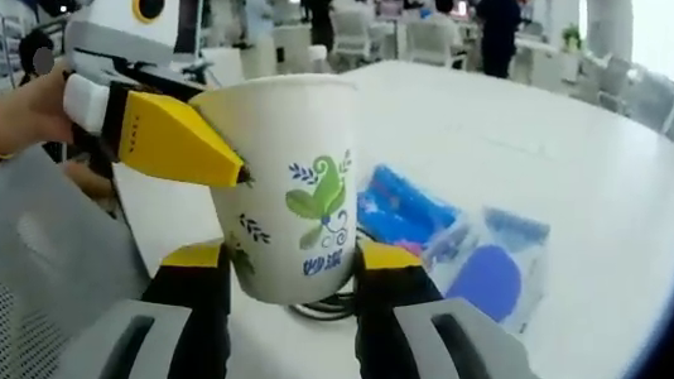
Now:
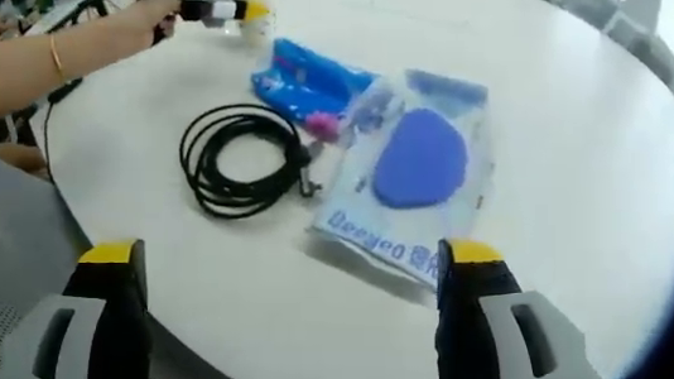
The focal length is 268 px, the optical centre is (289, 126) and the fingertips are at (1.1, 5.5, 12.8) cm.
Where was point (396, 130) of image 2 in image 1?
[467, 263]
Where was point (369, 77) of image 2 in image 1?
[452, 212]
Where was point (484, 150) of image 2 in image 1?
[536, 283]
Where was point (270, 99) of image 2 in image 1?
[364, 220]
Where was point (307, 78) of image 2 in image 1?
[400, 207]
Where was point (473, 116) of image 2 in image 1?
[533, 253]
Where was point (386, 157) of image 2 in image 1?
[456, 286]
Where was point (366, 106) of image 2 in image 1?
[446, 240]
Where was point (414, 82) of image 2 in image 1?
[490, 220]
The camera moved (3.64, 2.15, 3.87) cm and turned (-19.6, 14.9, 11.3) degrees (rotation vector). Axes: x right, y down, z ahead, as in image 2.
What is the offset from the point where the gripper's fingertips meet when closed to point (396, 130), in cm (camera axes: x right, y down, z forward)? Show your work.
In image 1: (467, 263)
Lens distortion: too large to triangulate
Estimated depth ≈ 22.8 cm
Right of the camera ≈ 9.7 cm
Down from the camera ≈ 0.4 cm
From the fingertips = (right, down, depth) − fingertips = (9.7, 0.4, 22.8) − (1.1, 5.5, 12.8) = (8.6, -5.1, 10.0) cm
Is that point where the fingertips would close? no
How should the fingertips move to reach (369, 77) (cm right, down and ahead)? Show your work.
In image 1: (452, 212)
Lens distortion: too large to triangulate
Estimated depth ≈ 24.4 cm
Right of the camera ≈ 7.6 cm
Down from the camera ≈ -4.7 cm
From the fingertips = (right, down, depth) − fingertips = (7.6, -4.7, 24.4) − (1.1, 5.5, 12.8) = (6.5, -10.2, 11.6) cm
Is that point where the fingertips would close? no
